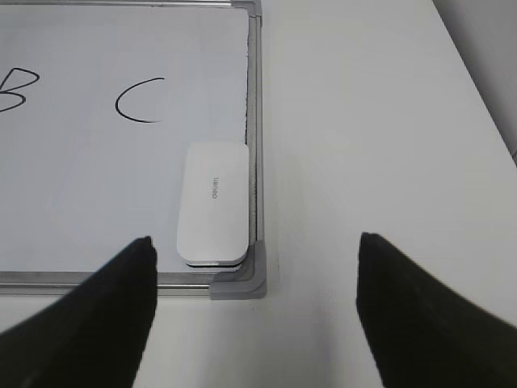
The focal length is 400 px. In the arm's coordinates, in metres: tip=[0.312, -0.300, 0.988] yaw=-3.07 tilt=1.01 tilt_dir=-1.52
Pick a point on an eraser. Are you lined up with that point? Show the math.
Eraser: at (213, 204)
Going straight down, the gripper lands at: (239, 370)
Error right in the picture ≈ -0.026 m
Error up in the picture ≈ 0.133 m
Picture right, in the arm's axes = (cos(yaw), sin(yaw)) = (cos(-3.07), sin(-3.07)) = (-0.997, -0.072)
Picture up, in the arm's axes = (-sin(yaw), cos(yaw)) = (0.072, -0.997)
Move = error right * picture right + error up * picture up = -0.026 * (-0.997, -0.072) + 0.133 * (0.072, -0.997) = (0.035, -0.131) m
Goal = tip + move = (0.312, -0.300) + (0.035, -0.131) = (0.347, -0.431) m
Distance to move = sqrt(0.035^2 + (-0.131)^2) = 0.136 m
Lined up (within 0.02 m)? 0.136 >= 0.02, so no
